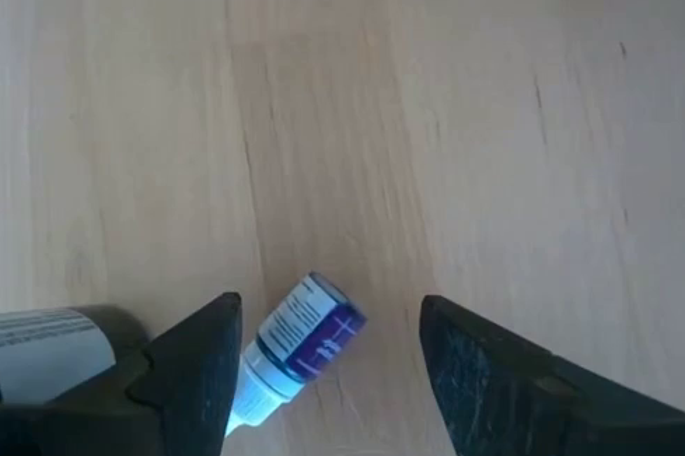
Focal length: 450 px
Gripper needs to face the purple-labelled small bottle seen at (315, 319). What's the shift across and up/down in cm?
left: 0.5 cm, up: 1.0 cm

